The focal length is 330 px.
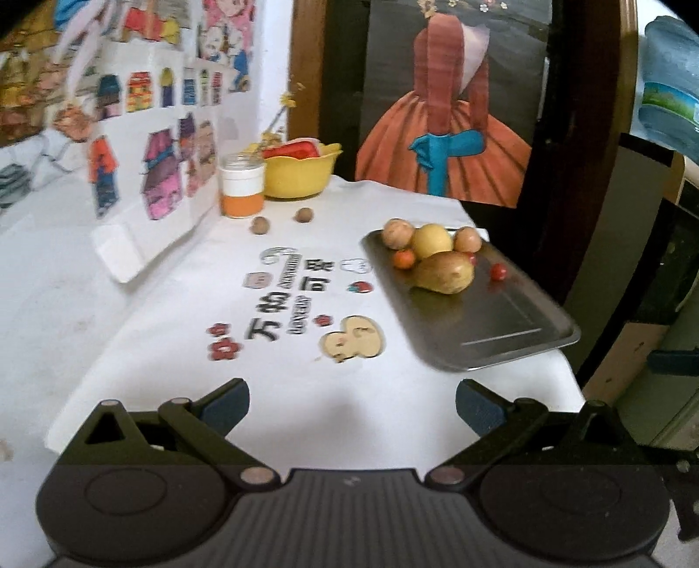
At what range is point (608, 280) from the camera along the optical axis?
0.709 metres

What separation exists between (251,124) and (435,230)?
1.683 feet

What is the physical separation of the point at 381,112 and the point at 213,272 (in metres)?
0.767

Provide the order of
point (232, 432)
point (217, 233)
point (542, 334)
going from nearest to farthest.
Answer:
point (232, 432) → point (542, 334) → point (217, 233)

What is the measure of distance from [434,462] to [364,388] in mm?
88

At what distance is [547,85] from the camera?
76.7 cm

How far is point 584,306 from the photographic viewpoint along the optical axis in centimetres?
82.3

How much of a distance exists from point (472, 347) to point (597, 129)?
93.9 cm

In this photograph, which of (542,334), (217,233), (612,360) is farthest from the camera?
(612,360)

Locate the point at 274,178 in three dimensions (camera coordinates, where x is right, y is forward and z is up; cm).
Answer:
(-15.0, 58.1, 24.1)

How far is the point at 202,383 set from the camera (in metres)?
0.253

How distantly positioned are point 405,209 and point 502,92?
64.0 cm

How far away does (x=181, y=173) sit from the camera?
14.59 inches

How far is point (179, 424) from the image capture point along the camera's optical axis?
0.258 feet

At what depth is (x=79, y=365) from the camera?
0.226m

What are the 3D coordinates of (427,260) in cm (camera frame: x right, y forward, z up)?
(9.1, 38.3, 5.2)

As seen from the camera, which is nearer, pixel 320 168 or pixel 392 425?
pixel 392 425

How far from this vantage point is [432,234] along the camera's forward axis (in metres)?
0.430

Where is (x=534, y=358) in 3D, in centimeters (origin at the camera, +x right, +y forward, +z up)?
(19.7, 30.9, -5.9)

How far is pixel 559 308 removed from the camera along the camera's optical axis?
0.352 meters

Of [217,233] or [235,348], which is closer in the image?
[235,348]

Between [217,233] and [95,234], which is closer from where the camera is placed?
[95,234]

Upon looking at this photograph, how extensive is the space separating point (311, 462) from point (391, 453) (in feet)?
0.193
